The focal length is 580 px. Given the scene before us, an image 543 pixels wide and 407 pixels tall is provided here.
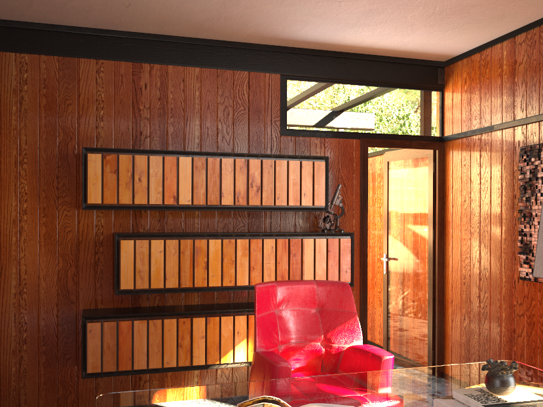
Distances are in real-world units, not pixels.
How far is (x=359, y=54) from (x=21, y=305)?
9.92 feet

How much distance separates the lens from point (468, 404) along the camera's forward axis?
6.36 ft

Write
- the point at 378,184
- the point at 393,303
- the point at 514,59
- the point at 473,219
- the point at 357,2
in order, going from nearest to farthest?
1. the point at 357,2
2. the point at 514,59
3. the point at 473,219
4. the point at 393,303
5. the point at 378,184

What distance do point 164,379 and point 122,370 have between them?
47cm

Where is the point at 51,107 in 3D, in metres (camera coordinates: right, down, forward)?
(-1.45, -0.63, 3.87)

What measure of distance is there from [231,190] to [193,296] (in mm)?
836

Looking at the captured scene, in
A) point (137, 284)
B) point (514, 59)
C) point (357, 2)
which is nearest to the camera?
point (357, 2)

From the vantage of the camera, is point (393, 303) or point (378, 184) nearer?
point (393, 303)

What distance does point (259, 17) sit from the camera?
3717 mm

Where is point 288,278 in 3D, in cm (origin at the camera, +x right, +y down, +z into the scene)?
(12, 52, 402)

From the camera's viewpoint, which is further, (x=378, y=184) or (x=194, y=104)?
(x=378, y=184)

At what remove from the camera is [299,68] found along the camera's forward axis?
4.38 meters

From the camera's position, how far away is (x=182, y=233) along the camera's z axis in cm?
384

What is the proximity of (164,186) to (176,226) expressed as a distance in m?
0.43

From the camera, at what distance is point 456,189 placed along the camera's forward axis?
14.9 ft

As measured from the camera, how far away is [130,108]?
13.2 ft

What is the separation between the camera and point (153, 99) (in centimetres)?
406

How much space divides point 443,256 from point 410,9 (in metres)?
2.05

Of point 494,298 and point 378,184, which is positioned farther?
point 378,184

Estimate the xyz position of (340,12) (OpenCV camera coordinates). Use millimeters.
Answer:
(429, -1178, 3615)

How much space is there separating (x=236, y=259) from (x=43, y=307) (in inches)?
51.4

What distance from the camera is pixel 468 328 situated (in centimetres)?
438

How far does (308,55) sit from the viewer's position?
173 inches
